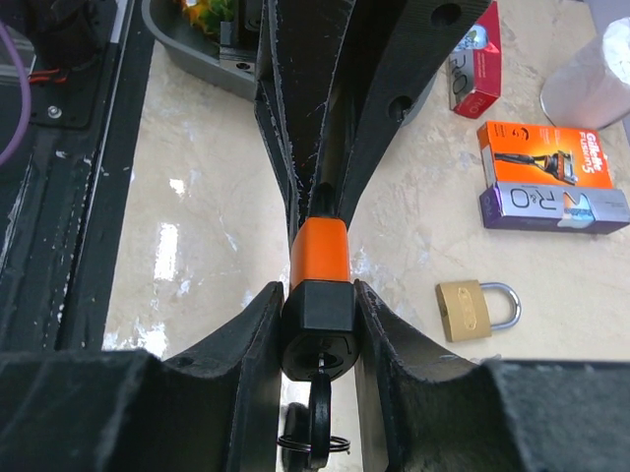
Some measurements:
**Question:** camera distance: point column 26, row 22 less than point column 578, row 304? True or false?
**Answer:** true

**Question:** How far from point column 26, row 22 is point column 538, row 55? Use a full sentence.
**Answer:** distance from point column 538, row 55 to point column 26, row 22 is roughly 688 millimetres

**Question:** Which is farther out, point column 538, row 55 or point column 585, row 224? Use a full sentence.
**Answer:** Of point column 538, row 55 and point column 585, row 224, the one farther from the camera is point column 538, row 55.

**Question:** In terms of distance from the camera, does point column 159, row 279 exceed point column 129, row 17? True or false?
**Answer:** false

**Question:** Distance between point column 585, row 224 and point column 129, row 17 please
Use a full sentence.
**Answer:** Going straight from point column 585, row 224 to point column 129, row 17 covers 652 millimetres.

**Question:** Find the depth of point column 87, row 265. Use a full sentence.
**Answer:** Seen from the camera, point column 87, row 265 lies at a depth of 402 millimetres.

